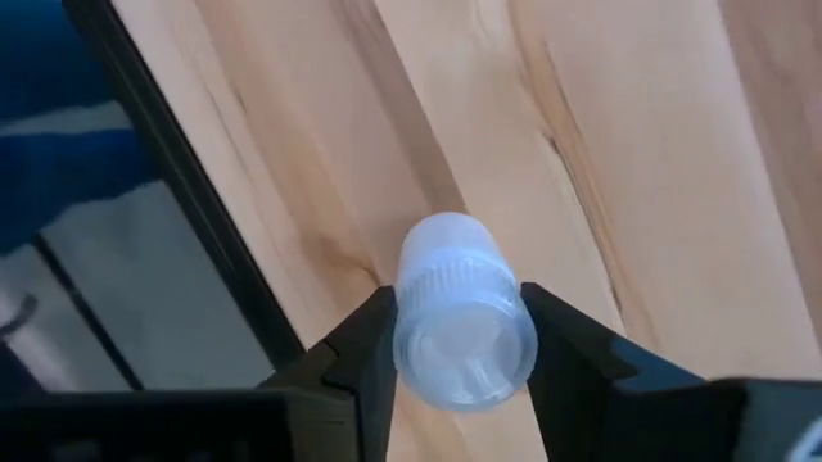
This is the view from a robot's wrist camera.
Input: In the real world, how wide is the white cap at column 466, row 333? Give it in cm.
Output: 2.7 centimetres
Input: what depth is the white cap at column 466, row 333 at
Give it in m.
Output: 0.085 metres
